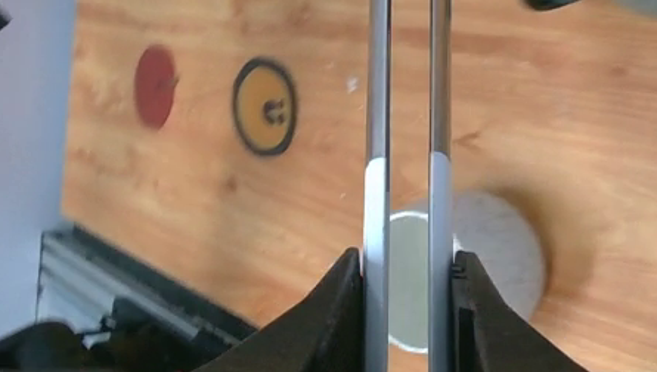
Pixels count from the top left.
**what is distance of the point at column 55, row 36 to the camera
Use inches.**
33.4 inches.

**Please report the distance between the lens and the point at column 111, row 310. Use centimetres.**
77.3 centimetres.

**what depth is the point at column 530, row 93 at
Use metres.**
0.382 metres.

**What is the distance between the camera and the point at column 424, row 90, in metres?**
0.441 metres.

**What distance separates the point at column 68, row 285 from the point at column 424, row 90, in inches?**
23.4 inches.

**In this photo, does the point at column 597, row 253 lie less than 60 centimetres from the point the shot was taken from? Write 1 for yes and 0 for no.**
1

